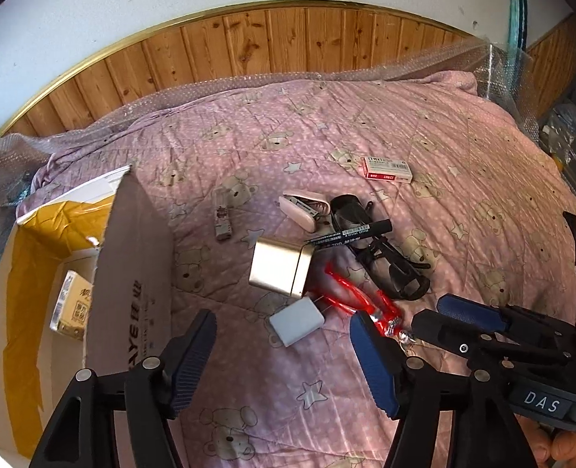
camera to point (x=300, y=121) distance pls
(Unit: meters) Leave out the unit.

0.428

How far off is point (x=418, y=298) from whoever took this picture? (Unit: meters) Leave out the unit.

0.217

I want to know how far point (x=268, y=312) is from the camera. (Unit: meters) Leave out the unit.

0.234

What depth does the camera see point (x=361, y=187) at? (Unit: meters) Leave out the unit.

0.323

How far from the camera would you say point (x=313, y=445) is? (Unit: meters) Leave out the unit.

0.158

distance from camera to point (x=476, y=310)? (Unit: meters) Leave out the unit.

0.128

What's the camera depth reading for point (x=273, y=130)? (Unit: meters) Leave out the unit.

0.416

